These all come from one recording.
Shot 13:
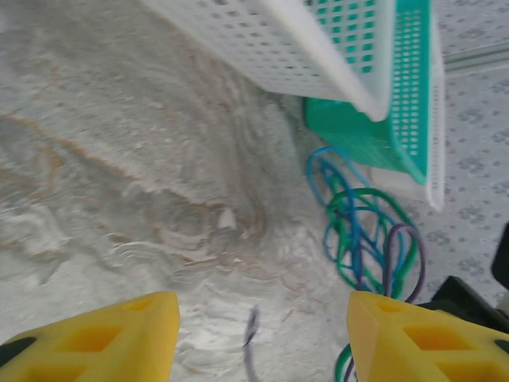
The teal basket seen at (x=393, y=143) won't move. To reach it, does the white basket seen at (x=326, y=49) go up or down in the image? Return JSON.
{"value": "down"}
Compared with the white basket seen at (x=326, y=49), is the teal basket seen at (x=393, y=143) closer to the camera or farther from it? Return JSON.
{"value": "farther"}
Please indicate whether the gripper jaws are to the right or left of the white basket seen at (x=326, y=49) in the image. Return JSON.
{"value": "left"}
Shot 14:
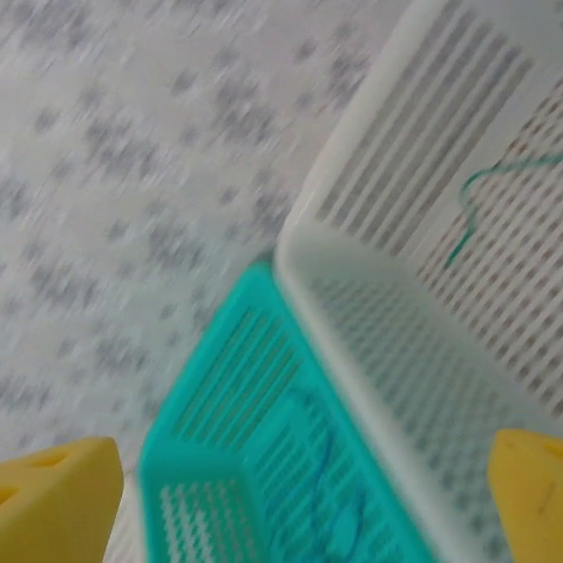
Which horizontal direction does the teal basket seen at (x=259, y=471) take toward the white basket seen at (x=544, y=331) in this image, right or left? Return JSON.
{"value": "right"}
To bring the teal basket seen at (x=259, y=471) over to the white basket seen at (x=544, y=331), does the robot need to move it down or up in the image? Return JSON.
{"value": "up"}
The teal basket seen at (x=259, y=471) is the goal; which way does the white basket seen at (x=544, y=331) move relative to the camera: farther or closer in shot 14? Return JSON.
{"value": "farther"}
